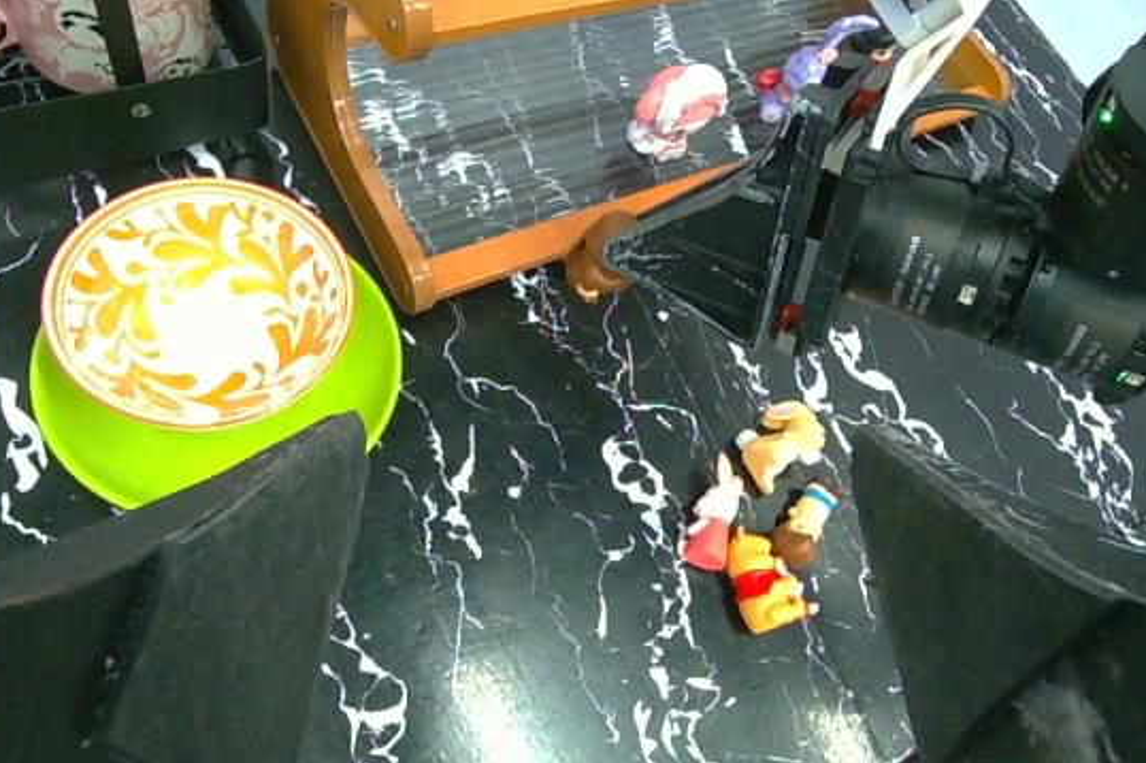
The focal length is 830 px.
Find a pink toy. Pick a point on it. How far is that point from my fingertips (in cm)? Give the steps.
Where the fingertips would meet: pixel (612, 437), depth ≈ 14.9 cm
Pink toy: pixel (684, 96), depth ≈ 45.6 cm
Forward = object depth − fingertip depth = 45.6 − 14.9 = 30.7 cm
Right of the fingertips ≈ 3.6 cm
Down from the fingertips ≈ -14.7 cm
Straight-line distance = √(forward² + right² + down²) = √(30.7² + 3.6² + (-14.7)²) = 34.2 cm
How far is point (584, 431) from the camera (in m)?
0.428
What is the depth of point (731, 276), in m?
0.323
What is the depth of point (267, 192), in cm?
36.1
